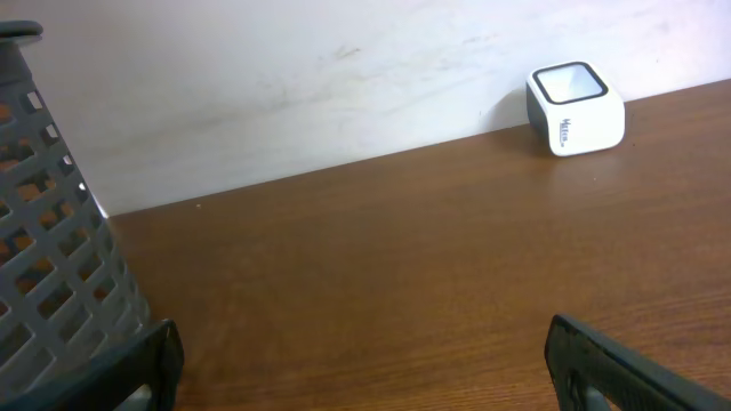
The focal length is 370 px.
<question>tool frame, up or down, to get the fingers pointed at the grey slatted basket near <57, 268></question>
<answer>Move the gripper down.</answer>
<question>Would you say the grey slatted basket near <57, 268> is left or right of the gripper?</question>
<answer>Hmm, left.</answer>
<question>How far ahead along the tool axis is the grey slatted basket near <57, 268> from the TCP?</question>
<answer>13.5 centimeters.</answer>
